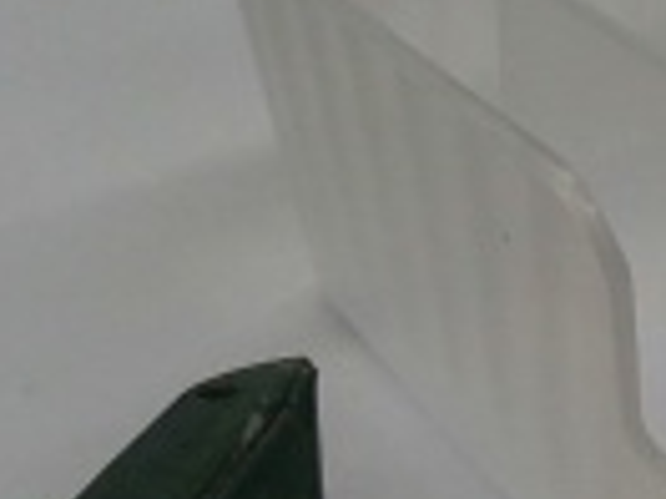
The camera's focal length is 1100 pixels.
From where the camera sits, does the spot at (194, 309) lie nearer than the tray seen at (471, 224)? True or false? false
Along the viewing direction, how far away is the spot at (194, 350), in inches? 9.5
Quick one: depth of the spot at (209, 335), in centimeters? 24.5
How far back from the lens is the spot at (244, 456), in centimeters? 8.4
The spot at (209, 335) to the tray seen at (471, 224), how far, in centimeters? 10.2
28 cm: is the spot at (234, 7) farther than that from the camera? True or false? true
